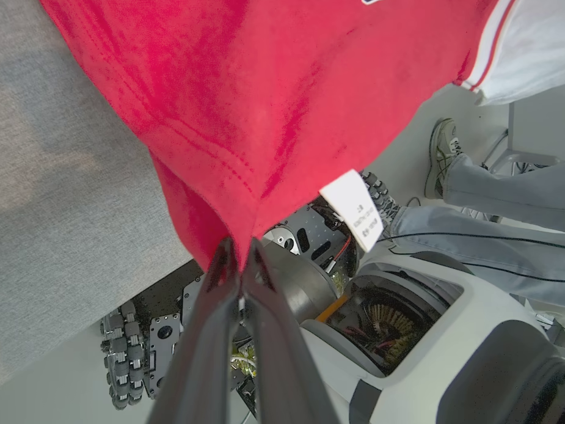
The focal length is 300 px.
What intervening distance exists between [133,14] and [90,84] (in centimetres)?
4.9

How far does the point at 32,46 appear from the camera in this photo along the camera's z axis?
0.453 ft

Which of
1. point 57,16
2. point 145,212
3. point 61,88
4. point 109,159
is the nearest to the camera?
point 57,16

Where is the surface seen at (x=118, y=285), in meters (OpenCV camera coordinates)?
(-0.127, 0.056, 0.216)

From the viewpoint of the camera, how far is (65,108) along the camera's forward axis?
0.512ft

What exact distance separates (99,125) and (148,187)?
51 mm

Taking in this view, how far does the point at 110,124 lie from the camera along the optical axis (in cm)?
17.5

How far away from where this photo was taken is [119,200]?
19.4cm

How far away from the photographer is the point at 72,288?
0.631 ft

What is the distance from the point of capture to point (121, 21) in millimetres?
138

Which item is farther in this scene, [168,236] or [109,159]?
[168,236]

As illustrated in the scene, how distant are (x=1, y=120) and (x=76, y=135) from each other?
3.6 cm

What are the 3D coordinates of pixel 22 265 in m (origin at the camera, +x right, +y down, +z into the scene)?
(-0.160, 0.033, 0.165)

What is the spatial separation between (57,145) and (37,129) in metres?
0.01

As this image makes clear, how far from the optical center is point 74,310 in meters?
0.20

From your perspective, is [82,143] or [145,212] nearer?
[82,143]

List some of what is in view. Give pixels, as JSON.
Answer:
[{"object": "red hem", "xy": [201, 154]}]

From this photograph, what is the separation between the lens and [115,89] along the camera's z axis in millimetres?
137
